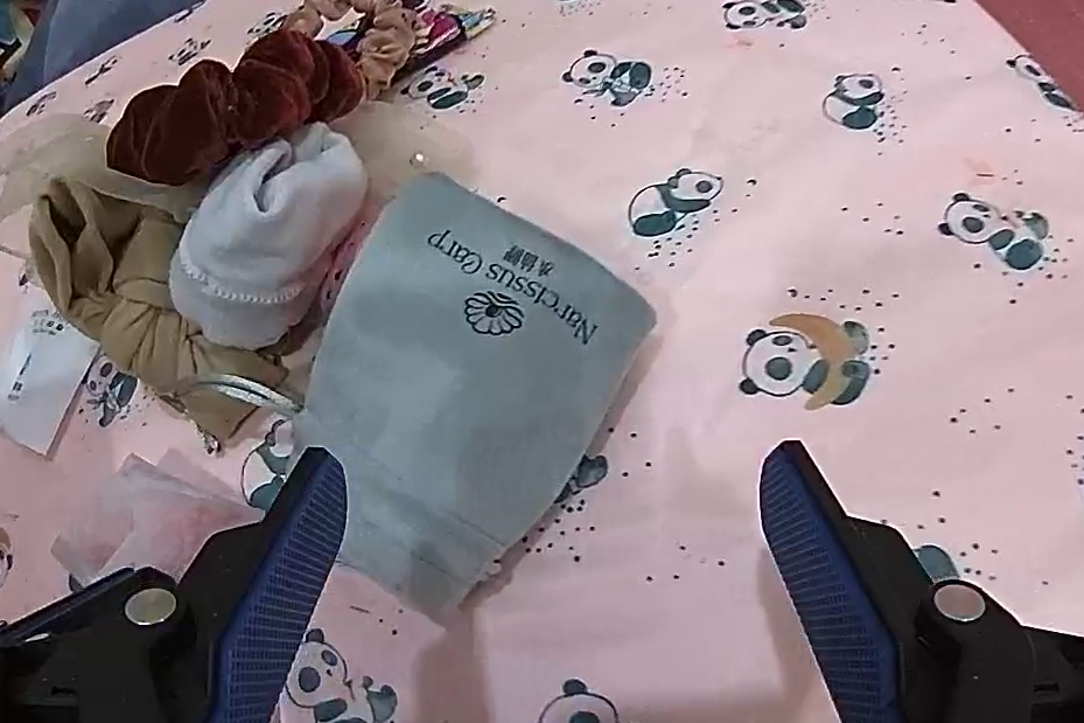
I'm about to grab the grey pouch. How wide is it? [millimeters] The grey pouch: about 72 millimetres.
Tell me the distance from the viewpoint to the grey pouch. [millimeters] The grey pouch sits about 166 millimetres away.
